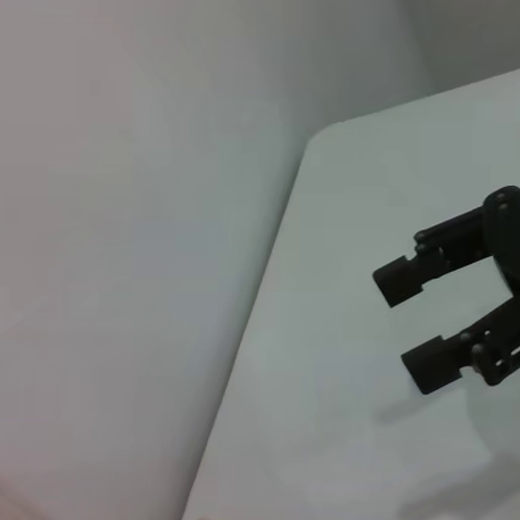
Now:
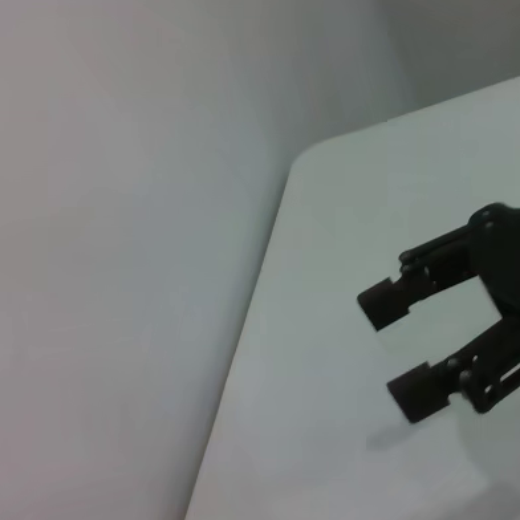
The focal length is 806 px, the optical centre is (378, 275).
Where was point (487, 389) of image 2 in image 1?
[498, 363]
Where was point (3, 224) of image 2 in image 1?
[26, 192]
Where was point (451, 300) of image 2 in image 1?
[460, 281]
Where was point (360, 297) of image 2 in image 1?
[375, 274]
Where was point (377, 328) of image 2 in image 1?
[390, 305]
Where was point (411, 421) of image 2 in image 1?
[423, 392]
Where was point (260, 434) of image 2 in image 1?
[270, 406]
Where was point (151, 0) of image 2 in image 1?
out of view
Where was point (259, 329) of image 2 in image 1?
[269, 305]
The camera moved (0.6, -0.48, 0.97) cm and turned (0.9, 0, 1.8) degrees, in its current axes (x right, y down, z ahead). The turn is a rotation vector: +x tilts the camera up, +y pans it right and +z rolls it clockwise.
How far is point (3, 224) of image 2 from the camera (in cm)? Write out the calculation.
In image 1: (26, 192)
Lens distortion: small
Without the rotation = (26, 192) rotated by (-0.9, 0, -1.8) degrees = (24, 216)
Parallax in x = 24 - 3 = 21 px
Pixels from centre = 24 - 378 = -354 px
Depth = (focal length × move right - pixels from centre × move ahead) / parallax = (806 × 0.6 - (-354) × 0.97) / 21 = (483.6 - (-343.38)) / 21 = 826.98 / 21 = 39.4 cm
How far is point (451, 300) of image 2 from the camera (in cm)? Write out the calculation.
In image 1: (460, 281)
Lens distortion: small
Without the rotation = (460, 281) rotated by (-0.9, 0, -1.8) degrees = (460, 291)
Parallax in x = 460 - 451 = 9 px, too small to triangulate
Depth by eye ≈ 44.6 cm
